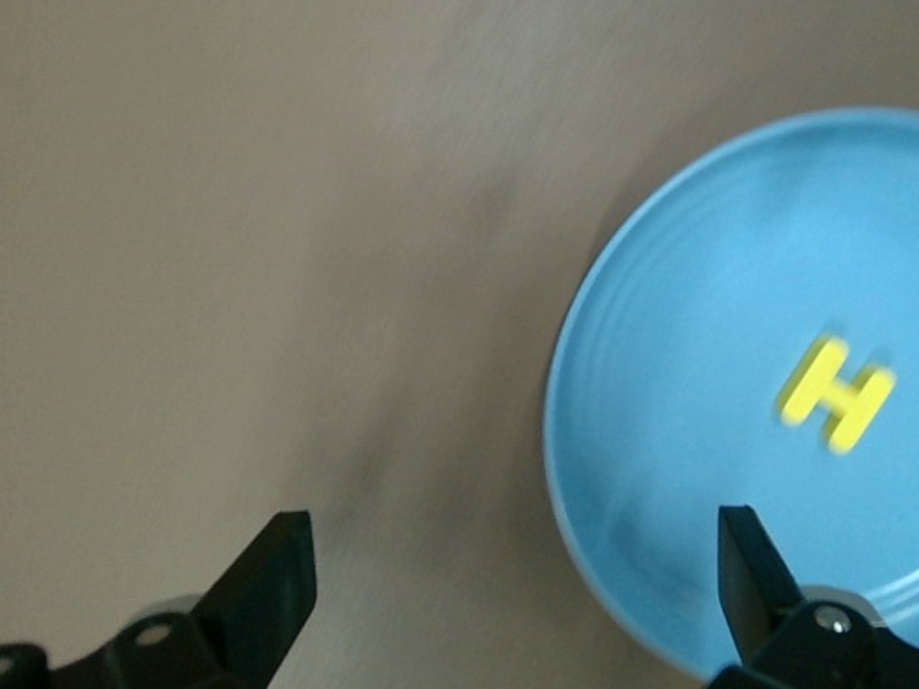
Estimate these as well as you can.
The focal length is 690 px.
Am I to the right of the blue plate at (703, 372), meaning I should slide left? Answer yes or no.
No.
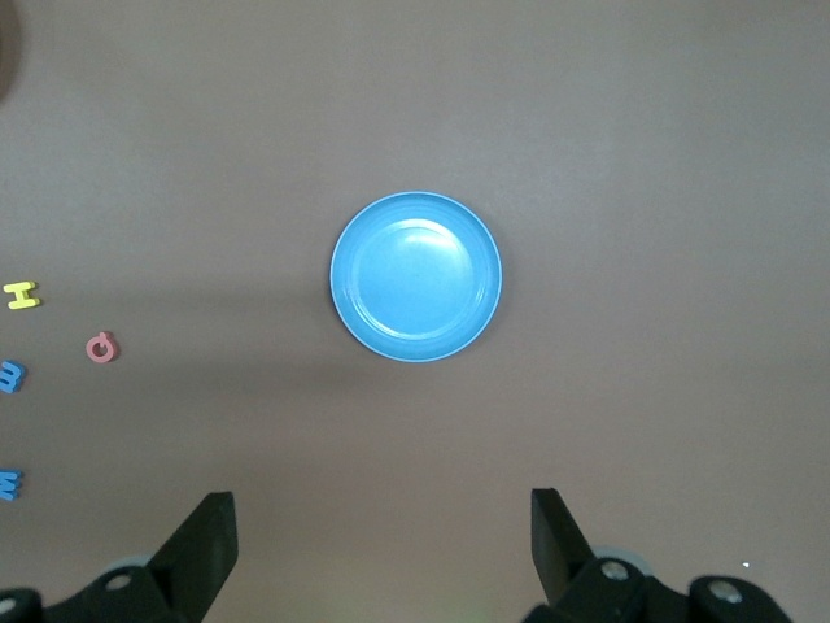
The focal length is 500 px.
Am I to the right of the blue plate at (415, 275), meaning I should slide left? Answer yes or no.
No.
